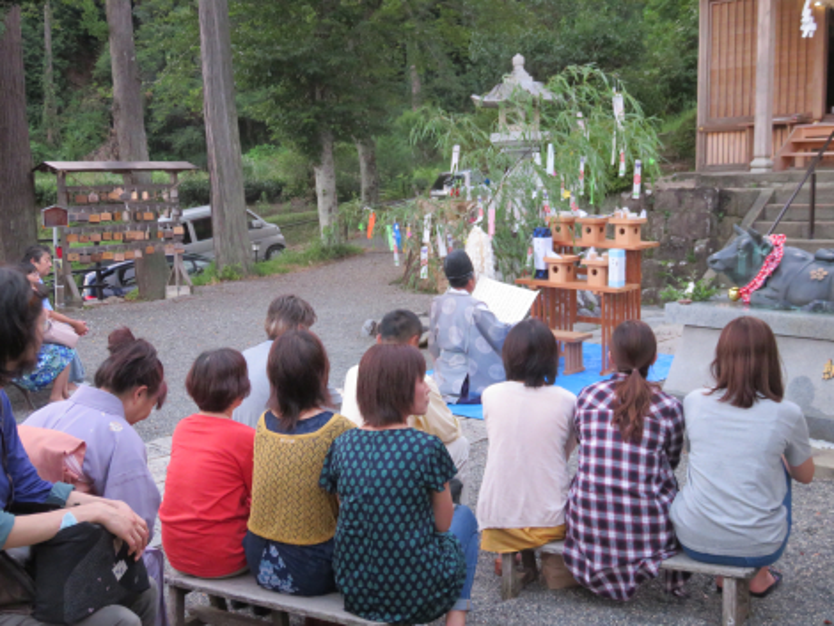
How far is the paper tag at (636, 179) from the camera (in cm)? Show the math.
Edges: (638, 159), (636, 199)
Real span ≈ 34.6 cm
Span in the image = sqrt((638 - 636)^2 + (199 - 159)^2) = 40 px
Focal length ≈ 820 px
Distance from the camera = focal length * real span / span in the image = 820 * 34.6 / 40 = 709.3 cm
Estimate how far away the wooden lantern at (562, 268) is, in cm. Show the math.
Edges: (544, 258), (579, 258)
Real span ≈ 30.0 cm
Span in the image = 579 - 544 = 35 px
Distance from the camera = focal length * real span / span in the image = 820 * 30.0 / 35 = 702.9 cm
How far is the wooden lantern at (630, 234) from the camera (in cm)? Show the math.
Edges: (609, 221), (646, 221)
Real span ≈ 30.4 cm
Span in the image = 646 - 609 = 37 px
Distance from the camera = focal length * real span / span in the image = 820 * 30.4 / 37 = 673.7 cm
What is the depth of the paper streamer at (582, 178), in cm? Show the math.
Edges: (582, 156), (580, 195)
Real span ≈ 37.6 cm
Span in the image = sqrt((582 - 580)^2 + (195 - 156)^2) = 39 px
Distance from the camera = focal length * real span / span in the image = 820 * 37.6 / 39 = 790.6 cm
